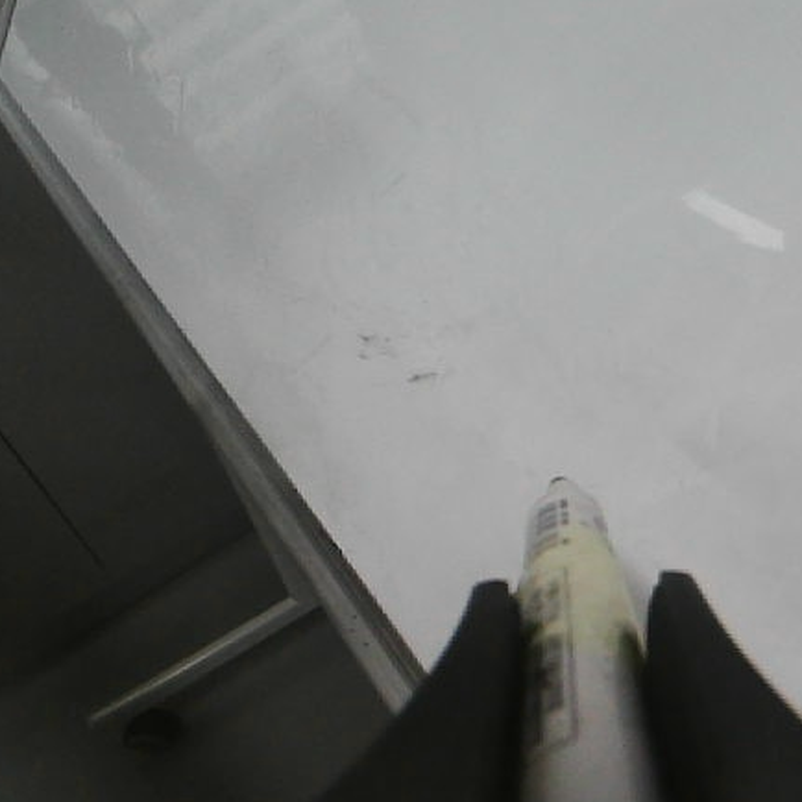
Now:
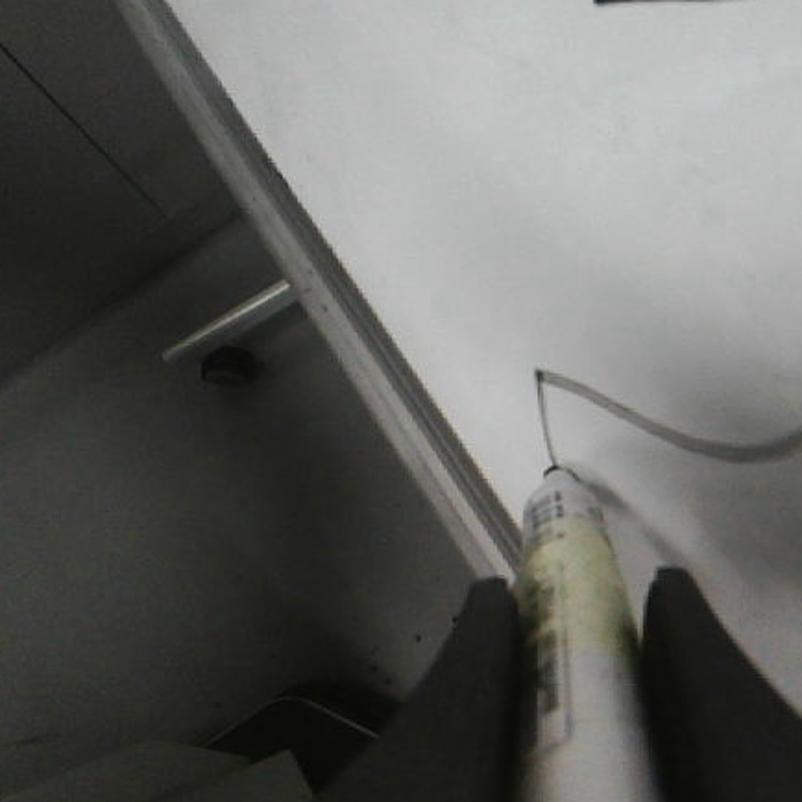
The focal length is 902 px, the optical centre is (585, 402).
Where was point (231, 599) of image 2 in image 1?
out of view
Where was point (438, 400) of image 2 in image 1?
hidden
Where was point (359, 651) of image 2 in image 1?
out of view
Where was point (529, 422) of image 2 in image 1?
hidden
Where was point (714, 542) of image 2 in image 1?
out of view
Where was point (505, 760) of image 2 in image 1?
on the gripper
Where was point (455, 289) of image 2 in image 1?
hidden
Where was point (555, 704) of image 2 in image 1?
moved
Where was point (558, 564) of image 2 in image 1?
moved
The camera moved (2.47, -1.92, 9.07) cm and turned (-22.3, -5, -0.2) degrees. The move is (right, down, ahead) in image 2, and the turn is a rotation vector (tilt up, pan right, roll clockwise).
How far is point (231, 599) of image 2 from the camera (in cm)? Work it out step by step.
Same point in image 1: out of view, so can't triangulate
Estimated depth ≈ 117.5 cm
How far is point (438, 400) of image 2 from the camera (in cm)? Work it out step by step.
Same point in image 1: hidden, so can't triangulate
Estimated depth ≈ 21.4 cm
